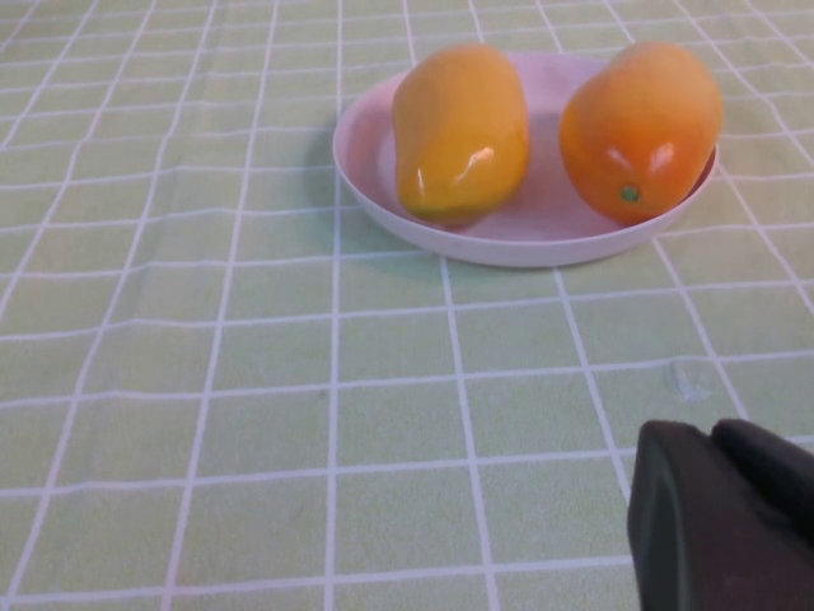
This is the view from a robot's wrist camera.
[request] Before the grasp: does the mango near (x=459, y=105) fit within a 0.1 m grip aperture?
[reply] Yes.
